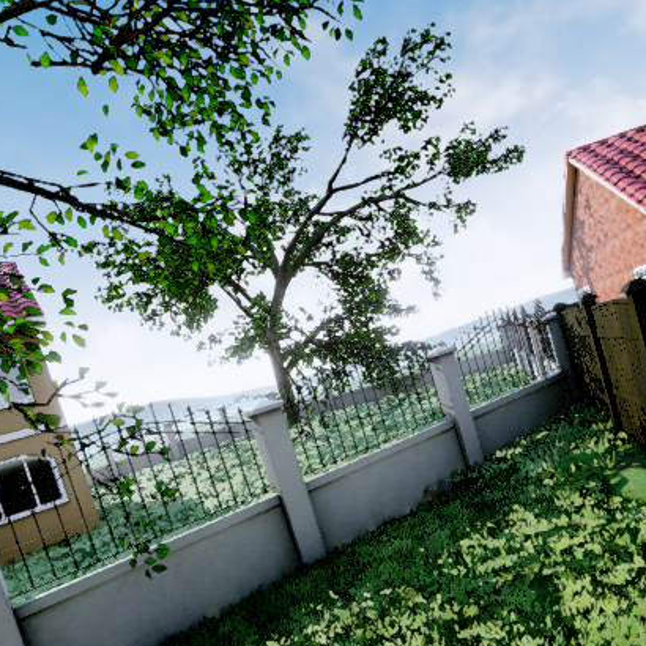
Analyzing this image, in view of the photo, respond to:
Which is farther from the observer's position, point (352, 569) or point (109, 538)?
point (109, 538)

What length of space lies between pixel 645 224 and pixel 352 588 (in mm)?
10867

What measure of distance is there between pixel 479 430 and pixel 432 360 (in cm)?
173

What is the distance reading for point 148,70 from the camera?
223 inches

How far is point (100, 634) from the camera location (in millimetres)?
6067

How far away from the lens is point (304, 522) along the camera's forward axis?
736 centimetres

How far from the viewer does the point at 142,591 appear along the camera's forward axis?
20.9 ft

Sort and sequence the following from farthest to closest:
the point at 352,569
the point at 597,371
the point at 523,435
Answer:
the point at 523,435
the point at 597,371
the point at 352,569

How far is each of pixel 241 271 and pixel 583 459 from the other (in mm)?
16189

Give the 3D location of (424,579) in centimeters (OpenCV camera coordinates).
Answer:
(122, 310, 561)

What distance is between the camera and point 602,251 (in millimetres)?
15274

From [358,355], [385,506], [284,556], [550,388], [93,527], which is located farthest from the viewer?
[358,355]

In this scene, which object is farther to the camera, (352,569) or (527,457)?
(527,457)

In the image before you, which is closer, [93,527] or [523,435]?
[523,435]

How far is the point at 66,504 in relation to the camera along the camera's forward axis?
49.5 ft

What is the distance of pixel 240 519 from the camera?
7075 millimetres

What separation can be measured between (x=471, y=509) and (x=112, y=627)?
16.6ft

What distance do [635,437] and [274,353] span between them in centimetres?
2195

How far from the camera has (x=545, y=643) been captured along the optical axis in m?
3.69

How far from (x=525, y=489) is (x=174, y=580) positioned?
523 centimetres

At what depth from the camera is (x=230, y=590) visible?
22.3 ft

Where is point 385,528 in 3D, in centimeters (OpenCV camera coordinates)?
(99, 328, 756)

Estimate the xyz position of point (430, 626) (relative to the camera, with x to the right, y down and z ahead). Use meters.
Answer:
(1.05, 2.98, 4.50)
